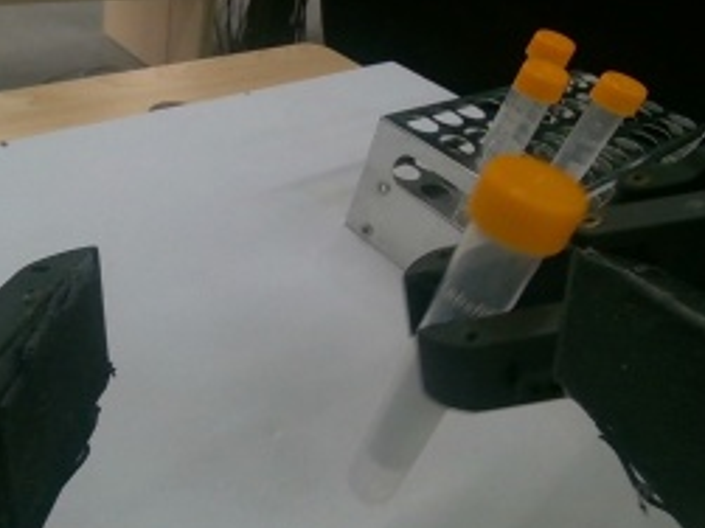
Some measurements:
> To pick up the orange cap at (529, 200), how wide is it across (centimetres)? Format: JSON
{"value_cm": 2.0}
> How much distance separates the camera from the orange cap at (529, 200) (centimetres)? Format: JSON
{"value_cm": 11.5}
